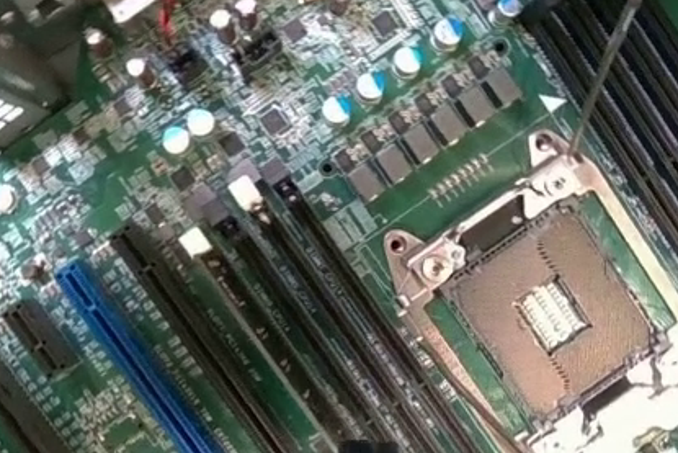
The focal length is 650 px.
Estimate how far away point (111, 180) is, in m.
0.203
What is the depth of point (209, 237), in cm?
20.1
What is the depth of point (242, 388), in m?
0.199
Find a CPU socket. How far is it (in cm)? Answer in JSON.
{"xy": [554, 318], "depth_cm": 20.7}
